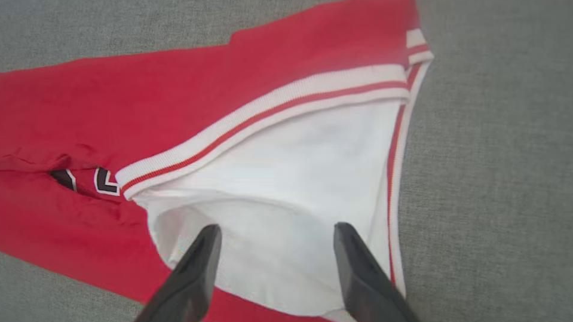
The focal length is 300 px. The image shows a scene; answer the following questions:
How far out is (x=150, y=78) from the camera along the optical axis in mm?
183

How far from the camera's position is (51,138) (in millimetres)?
191

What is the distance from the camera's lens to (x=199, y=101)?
0.548ft

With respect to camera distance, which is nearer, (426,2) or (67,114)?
(426,2)

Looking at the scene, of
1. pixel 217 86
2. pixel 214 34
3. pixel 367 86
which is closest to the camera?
pixel 367 86

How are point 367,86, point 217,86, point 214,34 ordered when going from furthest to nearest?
point 214,34, point 217,86, point 367,86

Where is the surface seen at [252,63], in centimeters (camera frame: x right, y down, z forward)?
(-1.8, -4.8, 15.6)

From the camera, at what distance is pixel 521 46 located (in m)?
0.155

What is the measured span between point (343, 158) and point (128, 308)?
16.2cm

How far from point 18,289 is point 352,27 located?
11.18 inches

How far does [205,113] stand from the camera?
0.161 m

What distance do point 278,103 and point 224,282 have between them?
98 mm

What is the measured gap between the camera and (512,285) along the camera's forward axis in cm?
13.2

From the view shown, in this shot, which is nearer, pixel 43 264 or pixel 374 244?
pixel 374 244

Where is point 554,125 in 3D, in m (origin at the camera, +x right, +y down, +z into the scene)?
(0.126, -0.017, 0.144)

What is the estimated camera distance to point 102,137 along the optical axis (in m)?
0.182

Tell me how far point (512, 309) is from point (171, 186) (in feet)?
0.582

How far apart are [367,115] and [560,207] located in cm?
9.8

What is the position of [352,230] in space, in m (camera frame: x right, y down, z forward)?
(0.022, 0.023, 0.098)

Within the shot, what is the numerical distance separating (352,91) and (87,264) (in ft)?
0.630

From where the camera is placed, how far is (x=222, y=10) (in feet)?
0.629

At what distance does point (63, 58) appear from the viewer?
0.215 metres

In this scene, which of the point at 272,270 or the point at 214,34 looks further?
the point at 214,34
